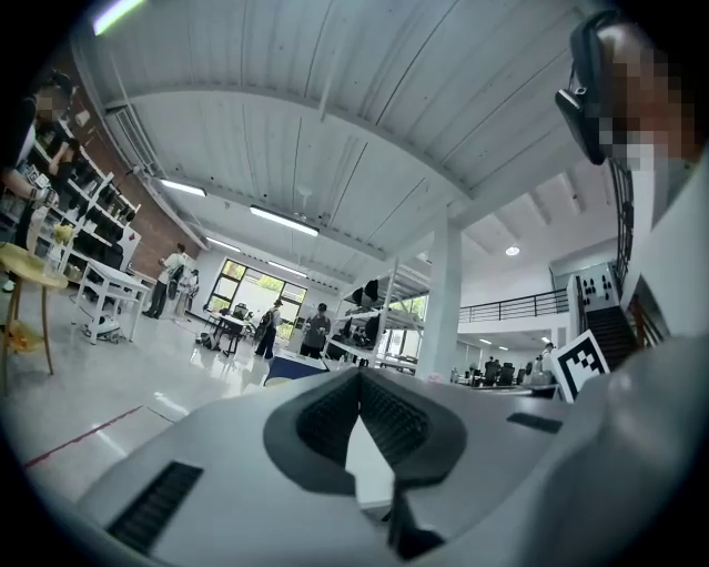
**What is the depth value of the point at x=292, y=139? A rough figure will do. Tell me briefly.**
Around 1.5 m.

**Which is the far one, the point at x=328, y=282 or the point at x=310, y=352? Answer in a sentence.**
The point at x=328, y=282 sits farther back.

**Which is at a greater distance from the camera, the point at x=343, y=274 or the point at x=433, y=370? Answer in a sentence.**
The point at x=343, y=274 is further.

